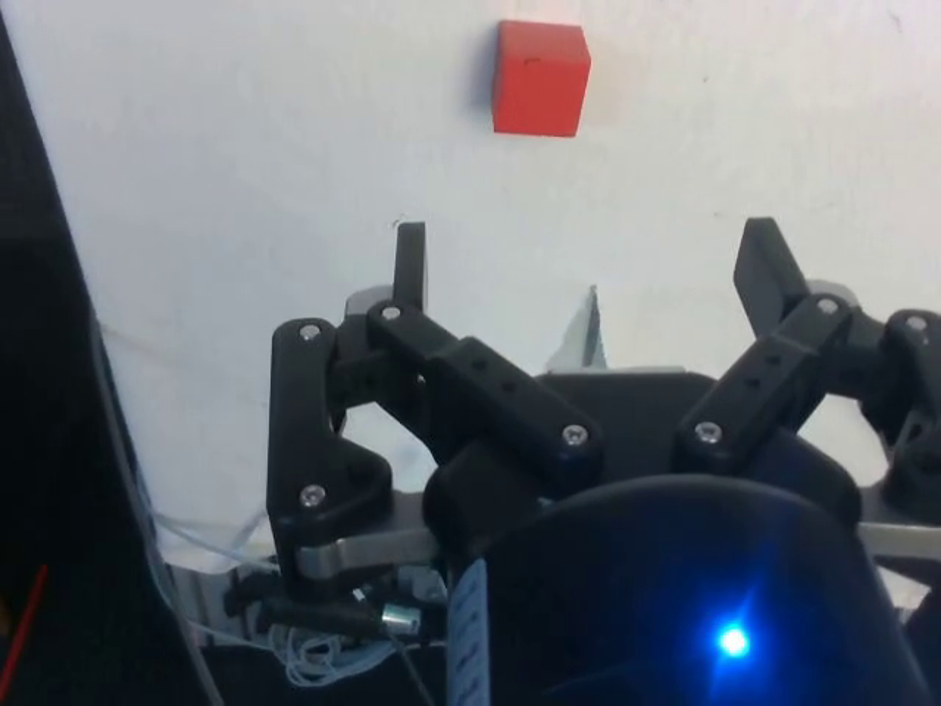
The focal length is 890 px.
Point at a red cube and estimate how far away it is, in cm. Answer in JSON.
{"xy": [540, 77], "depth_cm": 51.2}
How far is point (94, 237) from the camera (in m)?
0.64
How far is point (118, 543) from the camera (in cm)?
104.7
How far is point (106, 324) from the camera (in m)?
0.69
